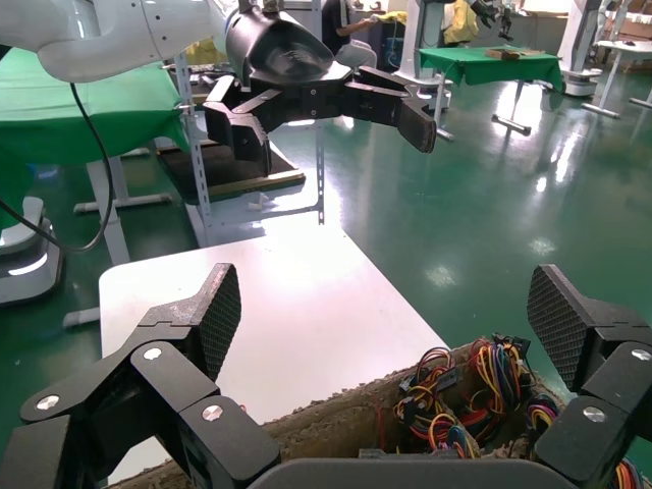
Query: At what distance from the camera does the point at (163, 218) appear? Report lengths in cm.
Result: Roughly 233.7 cm from the viewpoint.
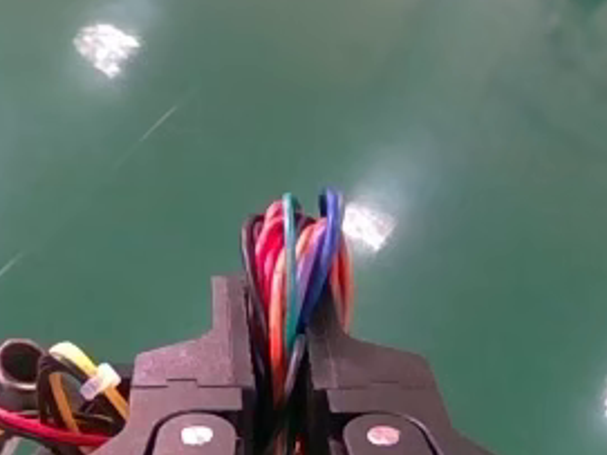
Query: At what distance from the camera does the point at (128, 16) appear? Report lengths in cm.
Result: Roughly 236.7 cm from the viewpoint.
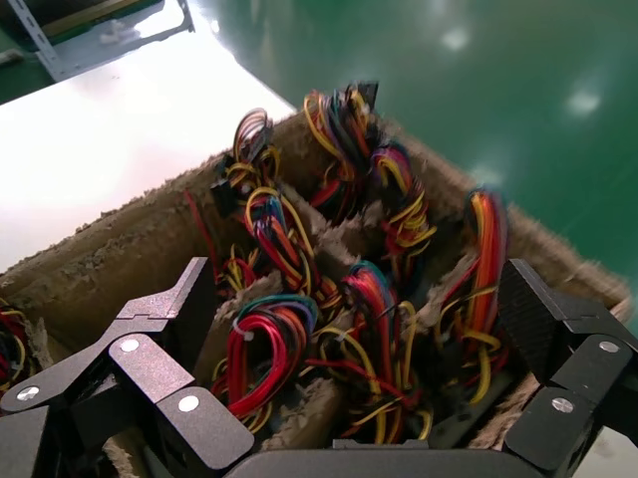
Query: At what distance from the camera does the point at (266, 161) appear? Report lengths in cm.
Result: Roughly 32.0 cm from the viewpoint.
